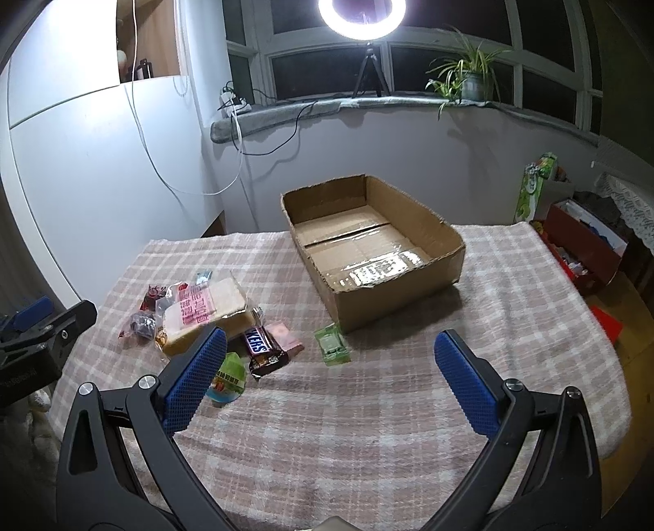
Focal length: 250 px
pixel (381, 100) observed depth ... 24.0 inches
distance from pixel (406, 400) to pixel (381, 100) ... 28.3 inches
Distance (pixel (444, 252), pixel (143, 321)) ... 15.6 inches
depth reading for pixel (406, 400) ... 7.3 inches
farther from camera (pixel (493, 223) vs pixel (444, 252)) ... Pixel (493, 223)
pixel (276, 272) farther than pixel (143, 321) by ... 3.9 inches
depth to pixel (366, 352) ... 9.3 inches
